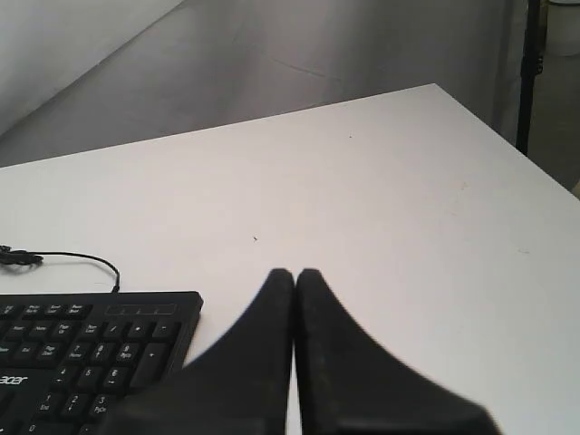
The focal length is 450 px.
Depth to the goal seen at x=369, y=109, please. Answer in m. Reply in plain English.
I can't spot any goal.
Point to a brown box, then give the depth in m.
I can't tell, because I don't see any brown box.
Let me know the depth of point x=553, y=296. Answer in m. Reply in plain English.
It's roughly 0.329 meters from the lens.
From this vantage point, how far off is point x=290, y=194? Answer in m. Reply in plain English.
It's 0.495 meters away.
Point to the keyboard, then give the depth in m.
x=91, y=348, 0.329 meters
